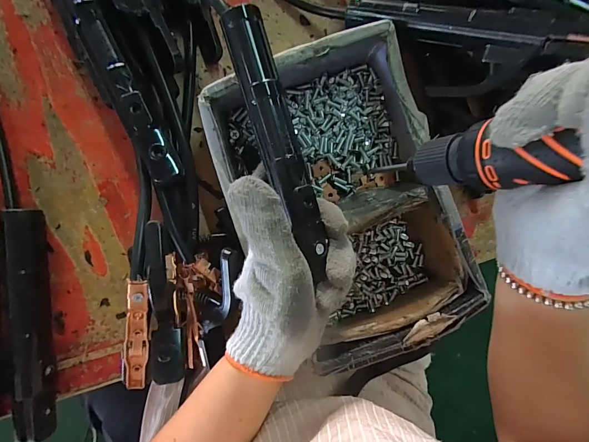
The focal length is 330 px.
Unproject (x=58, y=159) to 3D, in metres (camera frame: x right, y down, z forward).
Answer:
(-0.211, -0.055, 0.295)

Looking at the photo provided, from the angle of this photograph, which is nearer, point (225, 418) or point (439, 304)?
point (225, 418)

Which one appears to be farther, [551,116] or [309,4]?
[309,4]

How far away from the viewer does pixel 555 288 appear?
0.18 m

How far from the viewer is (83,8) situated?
24.6 cm

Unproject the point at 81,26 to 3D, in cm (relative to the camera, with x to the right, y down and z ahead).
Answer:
(-16.0, -14.6, 24.7)

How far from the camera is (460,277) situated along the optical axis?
0.29m

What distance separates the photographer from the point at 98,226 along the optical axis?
0.30 m

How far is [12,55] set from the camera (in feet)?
0.94

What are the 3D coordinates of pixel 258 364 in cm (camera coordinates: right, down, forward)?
(-2.4, 9.5, 21.7)

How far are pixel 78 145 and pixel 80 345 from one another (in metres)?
0.18

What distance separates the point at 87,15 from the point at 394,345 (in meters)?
0.35

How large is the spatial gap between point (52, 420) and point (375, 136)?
0.38 meters

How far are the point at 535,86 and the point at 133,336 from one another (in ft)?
0.97

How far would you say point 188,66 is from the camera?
0.30 meters

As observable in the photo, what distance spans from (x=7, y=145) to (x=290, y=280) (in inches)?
11.01

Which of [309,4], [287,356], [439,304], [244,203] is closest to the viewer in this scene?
[244,203]

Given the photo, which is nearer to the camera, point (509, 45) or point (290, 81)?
point (509, 45)

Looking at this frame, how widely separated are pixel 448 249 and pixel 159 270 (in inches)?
9.73

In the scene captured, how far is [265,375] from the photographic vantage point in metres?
0.22

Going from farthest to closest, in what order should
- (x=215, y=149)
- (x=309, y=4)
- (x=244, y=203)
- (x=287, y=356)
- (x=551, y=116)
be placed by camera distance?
(x=309, y=4), (x=215, y=149), (x=287, y=356), (x=244, y=203), (x=551, y=116)

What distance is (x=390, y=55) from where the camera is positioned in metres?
0.27

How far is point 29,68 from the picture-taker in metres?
0.29
